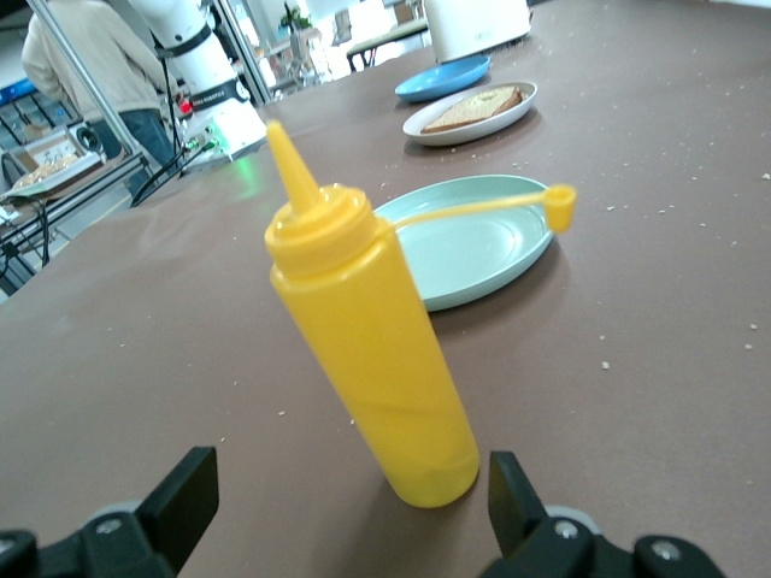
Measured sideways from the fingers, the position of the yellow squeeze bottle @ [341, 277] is 0.4 centimeters left.
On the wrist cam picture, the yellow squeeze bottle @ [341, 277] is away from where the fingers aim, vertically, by 6.5 centimeters up.
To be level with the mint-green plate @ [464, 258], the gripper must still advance 22.9 centimeters.
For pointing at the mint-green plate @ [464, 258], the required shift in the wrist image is up.
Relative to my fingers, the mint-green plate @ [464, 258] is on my right.
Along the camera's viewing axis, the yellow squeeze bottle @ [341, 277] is 14.8 centimeters out.
